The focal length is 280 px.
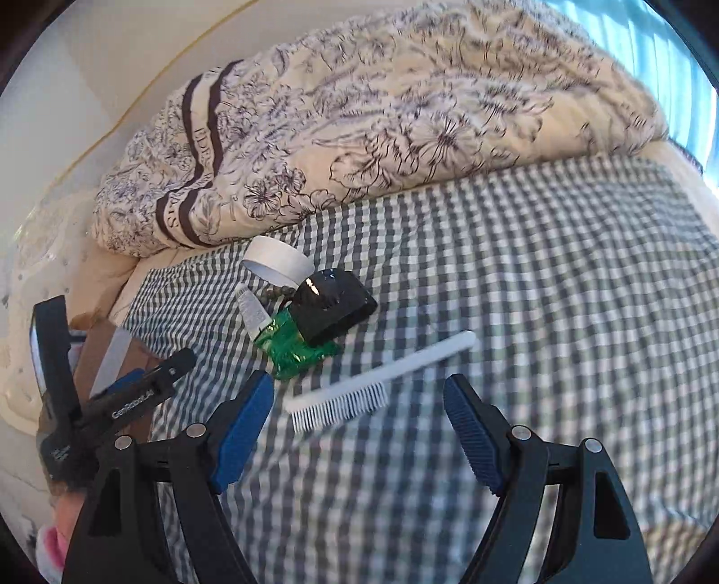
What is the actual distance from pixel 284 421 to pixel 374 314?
0.130 metres

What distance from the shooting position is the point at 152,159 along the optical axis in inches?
23.34

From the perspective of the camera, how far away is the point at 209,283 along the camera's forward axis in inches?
16.62

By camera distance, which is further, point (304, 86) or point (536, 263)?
point (304, 86)

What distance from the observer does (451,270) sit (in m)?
0.250

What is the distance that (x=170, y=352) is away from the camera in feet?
1.192

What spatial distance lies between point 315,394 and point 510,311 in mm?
182

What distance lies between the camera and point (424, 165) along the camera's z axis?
0.304 metres

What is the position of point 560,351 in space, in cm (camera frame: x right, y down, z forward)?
(15.1, 3.8, 16.6)

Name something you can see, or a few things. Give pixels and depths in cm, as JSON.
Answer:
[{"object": "duvet", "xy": [359, 134], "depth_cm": 31.4}]

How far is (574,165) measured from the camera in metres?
0.234

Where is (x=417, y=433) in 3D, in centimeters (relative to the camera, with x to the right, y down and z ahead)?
(4.3, 9.7, 18.4)

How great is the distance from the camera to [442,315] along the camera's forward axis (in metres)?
0.229

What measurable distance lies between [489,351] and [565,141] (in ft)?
0.918

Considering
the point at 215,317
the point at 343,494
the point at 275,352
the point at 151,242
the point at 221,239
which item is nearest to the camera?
the point at 343,494

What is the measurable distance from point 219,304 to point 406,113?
37.5 centimetres

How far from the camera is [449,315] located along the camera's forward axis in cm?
22.7

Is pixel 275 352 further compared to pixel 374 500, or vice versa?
pixel 275 352
